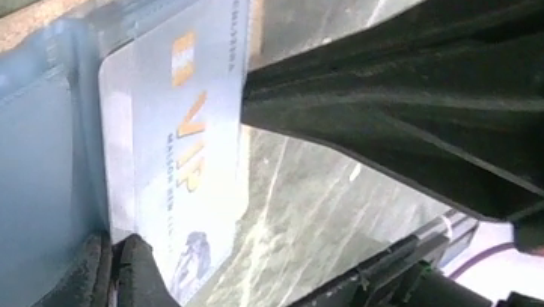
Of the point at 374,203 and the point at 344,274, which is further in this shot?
the point at 344,274

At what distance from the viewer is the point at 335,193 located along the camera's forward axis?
1.058 feet

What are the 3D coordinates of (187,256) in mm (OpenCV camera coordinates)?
(-23, 28, 177)

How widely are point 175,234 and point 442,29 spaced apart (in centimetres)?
8.0

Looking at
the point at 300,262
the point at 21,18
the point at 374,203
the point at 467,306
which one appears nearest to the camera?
the point at 21,18

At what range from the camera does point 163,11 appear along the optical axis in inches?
5.45

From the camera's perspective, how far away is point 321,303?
0.384 m

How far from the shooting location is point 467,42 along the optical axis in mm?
155

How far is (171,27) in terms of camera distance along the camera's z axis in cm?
14.1

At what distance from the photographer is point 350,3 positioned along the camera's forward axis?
9.62 inches

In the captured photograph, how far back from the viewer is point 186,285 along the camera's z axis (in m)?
0.184

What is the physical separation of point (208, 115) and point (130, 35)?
37 mm

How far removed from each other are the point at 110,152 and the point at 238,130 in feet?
0.165

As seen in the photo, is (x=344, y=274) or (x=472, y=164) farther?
(x=344, y=274)

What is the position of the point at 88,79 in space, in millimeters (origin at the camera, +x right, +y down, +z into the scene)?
(-38, -15, 130)

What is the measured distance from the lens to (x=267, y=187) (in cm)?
25.2

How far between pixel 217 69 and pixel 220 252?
2.44 inches

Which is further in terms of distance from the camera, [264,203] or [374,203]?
[374,203]

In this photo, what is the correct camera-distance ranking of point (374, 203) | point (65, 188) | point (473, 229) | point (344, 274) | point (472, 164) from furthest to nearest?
point (473, 229)
point (344, 274)
point (374, 203)
point (472, 164)
point (65, 188)

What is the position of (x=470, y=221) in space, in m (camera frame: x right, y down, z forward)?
(0.195, 0.070, 0.700)

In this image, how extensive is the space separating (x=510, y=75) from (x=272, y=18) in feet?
0.261

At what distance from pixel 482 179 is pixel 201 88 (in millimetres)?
80

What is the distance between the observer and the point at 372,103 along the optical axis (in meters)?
0.167
